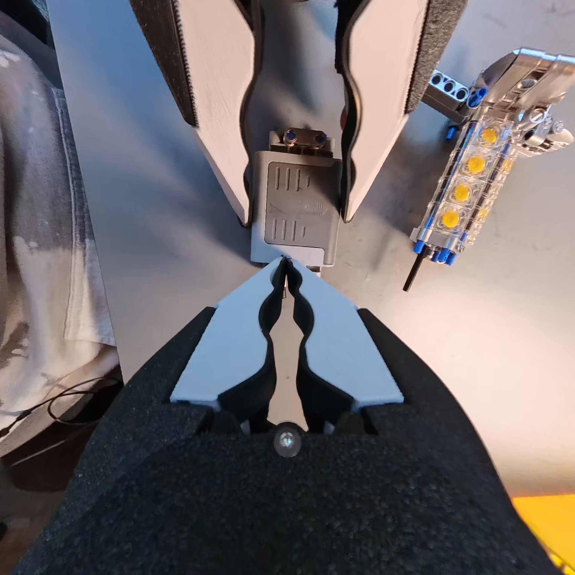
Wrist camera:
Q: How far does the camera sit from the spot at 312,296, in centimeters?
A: Looks like 10.4 cm.
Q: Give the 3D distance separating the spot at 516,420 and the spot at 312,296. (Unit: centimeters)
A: Close to 29.5 cm.
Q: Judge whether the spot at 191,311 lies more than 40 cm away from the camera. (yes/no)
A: No
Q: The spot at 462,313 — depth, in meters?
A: About 0.210 m.
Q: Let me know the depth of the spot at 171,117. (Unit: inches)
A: That's 6.1 in.
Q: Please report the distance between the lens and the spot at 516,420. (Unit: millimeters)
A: 245 mm, roughly.
